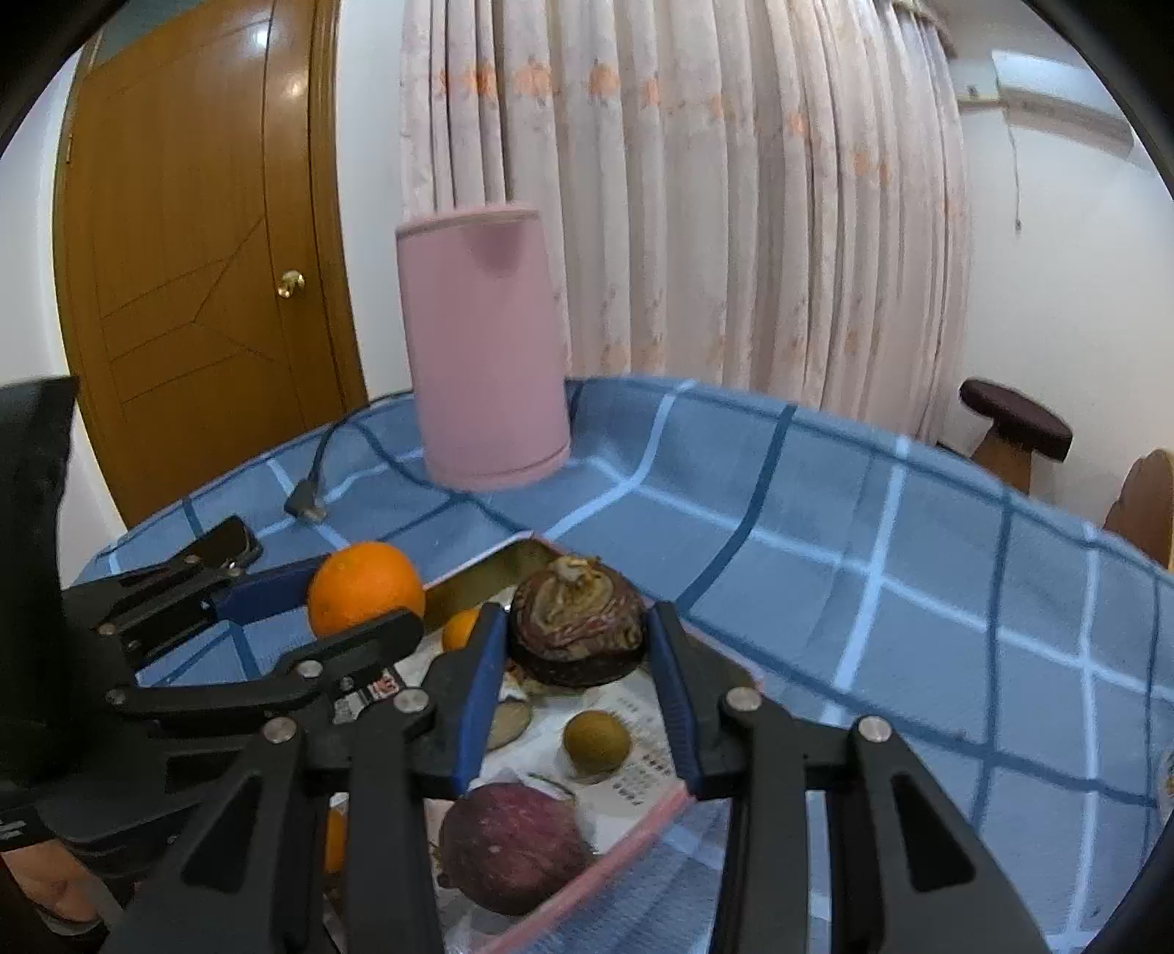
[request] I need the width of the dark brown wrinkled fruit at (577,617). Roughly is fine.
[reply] around 3 cm
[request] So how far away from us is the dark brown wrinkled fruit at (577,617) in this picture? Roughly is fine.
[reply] around 11 cm
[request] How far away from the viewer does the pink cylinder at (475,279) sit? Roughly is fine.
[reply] around 29 cm
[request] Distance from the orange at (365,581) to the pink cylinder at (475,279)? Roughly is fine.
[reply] around 24 cm
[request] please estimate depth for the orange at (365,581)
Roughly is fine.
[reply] around 14 cm
